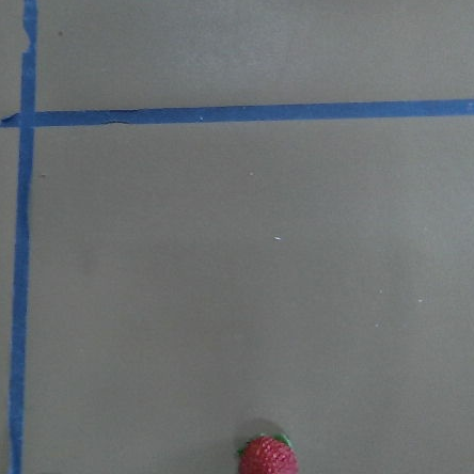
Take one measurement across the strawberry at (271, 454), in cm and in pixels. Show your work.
Actual size ≈ 3.0 cm
Opposite edges: (239, 454), (294, 454)
Size in pixels = 294 - 239 = 55 px
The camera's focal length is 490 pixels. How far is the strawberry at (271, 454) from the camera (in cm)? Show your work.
Distance from the camera = focal length × actual size / size in pixels = 490 × 3.0 / 55 = 26.7 cm
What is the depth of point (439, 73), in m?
0.31
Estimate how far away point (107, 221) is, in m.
0.31
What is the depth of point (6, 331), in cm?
31.1
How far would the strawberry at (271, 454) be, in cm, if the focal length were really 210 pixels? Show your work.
Distance from the camera = focal length × actual size / size in pixels = 210 × 3.0 / 55 = 11.5 cm
